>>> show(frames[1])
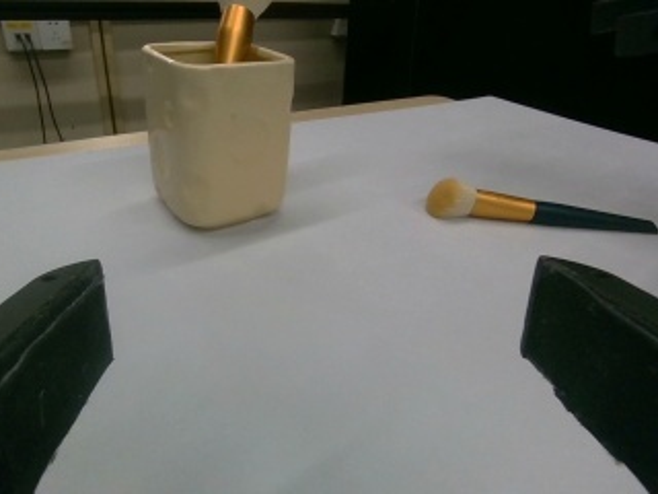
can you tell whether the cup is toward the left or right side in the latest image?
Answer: left
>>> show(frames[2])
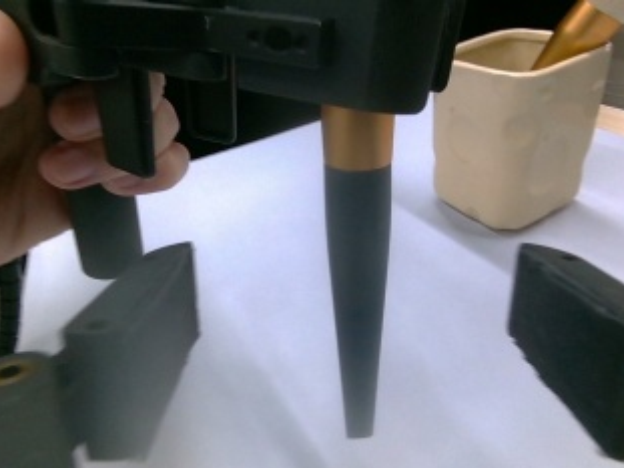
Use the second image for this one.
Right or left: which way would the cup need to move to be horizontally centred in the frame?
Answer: left
